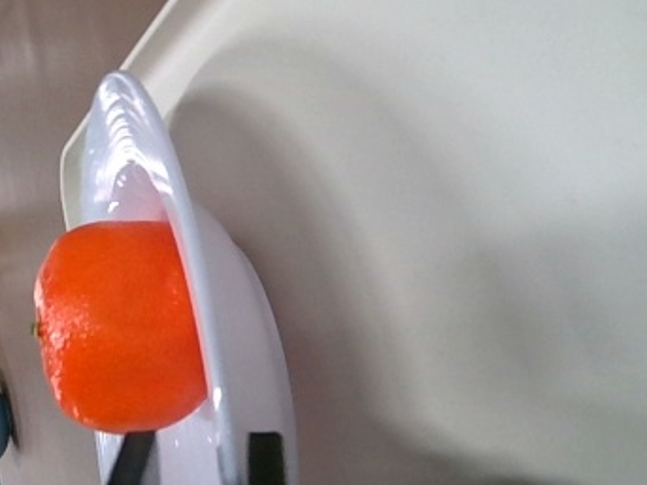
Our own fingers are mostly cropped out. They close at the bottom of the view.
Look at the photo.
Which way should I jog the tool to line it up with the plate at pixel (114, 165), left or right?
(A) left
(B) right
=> A
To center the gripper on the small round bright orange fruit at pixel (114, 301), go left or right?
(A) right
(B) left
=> B
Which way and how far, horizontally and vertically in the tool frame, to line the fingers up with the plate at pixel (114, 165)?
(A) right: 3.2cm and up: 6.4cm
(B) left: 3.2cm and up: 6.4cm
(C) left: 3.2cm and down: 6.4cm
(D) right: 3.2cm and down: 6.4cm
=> B
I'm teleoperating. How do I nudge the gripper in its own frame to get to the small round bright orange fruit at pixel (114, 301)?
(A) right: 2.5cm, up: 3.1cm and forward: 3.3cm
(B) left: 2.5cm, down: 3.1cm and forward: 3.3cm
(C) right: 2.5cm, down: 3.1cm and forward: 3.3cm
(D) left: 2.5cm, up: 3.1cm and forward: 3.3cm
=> D
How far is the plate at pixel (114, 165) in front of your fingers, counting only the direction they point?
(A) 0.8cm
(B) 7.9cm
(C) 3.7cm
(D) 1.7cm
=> B
